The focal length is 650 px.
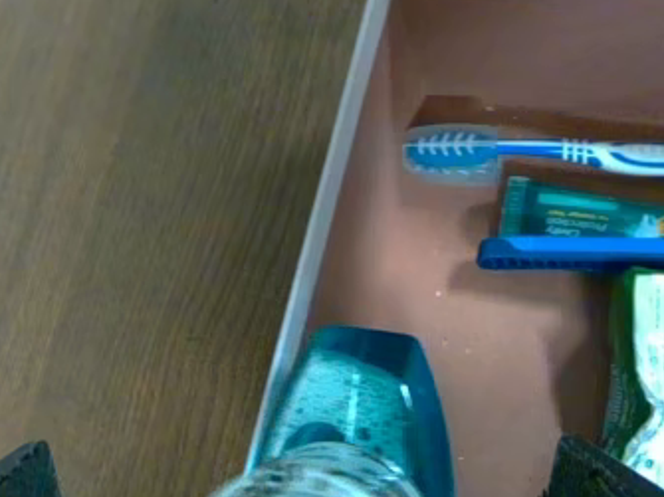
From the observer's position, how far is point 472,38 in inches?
8.36

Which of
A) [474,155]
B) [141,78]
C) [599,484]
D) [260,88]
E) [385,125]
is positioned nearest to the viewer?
[599,484]

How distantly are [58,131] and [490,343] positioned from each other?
243 millimetres

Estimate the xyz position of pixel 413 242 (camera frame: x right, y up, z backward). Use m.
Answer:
(0.032, 0.002, -0.262)

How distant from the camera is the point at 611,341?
9.13 inches

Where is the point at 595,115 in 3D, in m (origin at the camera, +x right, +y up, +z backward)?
(0.100, 0.051, -0.248)

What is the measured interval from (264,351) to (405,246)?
0.074 meters

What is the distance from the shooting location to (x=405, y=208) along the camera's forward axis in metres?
0.266

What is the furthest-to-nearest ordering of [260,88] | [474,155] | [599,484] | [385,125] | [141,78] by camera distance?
[141,78] > [260,88] > [474,155] > [385,125] > [599,484]

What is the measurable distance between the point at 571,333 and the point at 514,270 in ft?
0.101

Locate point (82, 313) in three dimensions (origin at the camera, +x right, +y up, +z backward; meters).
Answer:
(-0.120, -0.031, -0.304)

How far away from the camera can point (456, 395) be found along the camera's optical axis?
24.4cm

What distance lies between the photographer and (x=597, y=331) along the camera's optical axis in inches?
9.23

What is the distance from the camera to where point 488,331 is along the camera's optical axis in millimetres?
246

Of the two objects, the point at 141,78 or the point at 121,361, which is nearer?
the point at 121,361

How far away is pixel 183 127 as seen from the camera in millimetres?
310

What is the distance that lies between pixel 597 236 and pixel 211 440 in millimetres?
172

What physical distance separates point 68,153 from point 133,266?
0.252ft

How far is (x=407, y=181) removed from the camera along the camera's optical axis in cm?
26.8

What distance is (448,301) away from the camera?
0.253m

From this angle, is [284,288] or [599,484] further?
[284,288]

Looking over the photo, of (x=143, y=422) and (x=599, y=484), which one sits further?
(x=143, y=422)

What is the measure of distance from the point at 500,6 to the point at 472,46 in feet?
0.092
